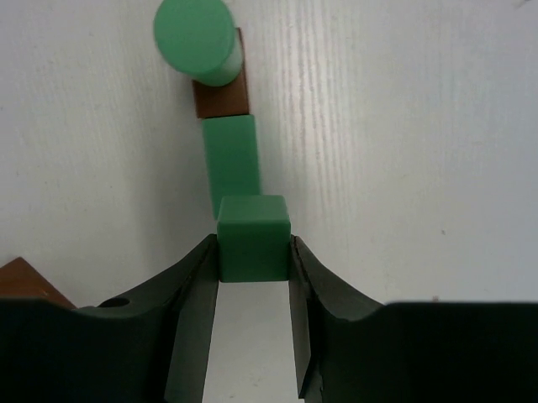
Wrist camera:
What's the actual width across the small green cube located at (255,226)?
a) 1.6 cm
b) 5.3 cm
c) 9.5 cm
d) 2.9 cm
d)
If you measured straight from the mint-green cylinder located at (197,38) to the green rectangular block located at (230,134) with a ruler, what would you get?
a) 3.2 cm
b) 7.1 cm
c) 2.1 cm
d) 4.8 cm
b)
